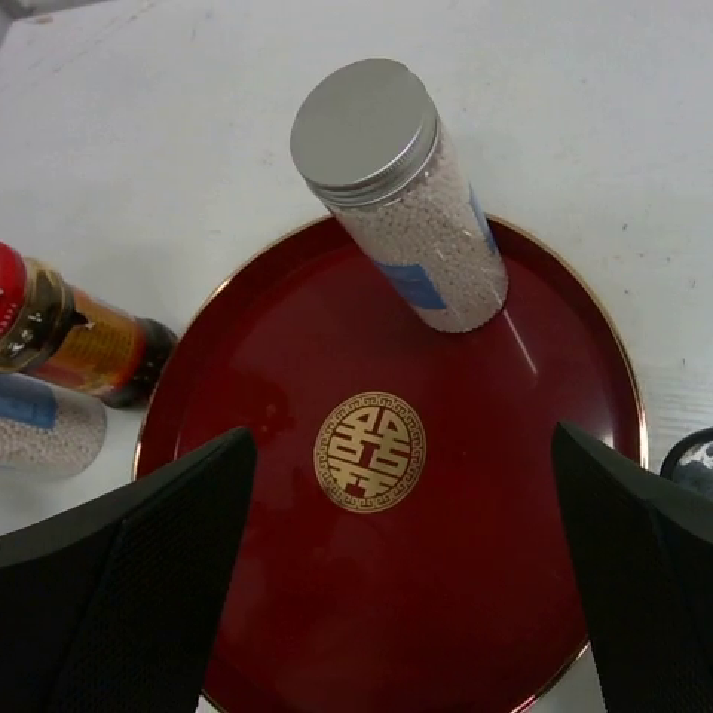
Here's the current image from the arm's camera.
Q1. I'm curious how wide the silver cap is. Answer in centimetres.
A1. From the image, the width of the silver cap is estimated at 5.5 cm.

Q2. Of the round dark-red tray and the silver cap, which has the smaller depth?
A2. Looking at the round dark-red tray and the silver cap, what sits nearer the lens is the silver cap.

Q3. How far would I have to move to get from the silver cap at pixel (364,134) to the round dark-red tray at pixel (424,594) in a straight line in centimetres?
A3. The distance separating the silver cap at pixel (364,134) and the round dark-red tray at pixel (424,594) is roughly 22.5 cm.

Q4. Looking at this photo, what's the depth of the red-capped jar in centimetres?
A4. From where the picture was taken, the red-capped jar is about 29.3 cm away.

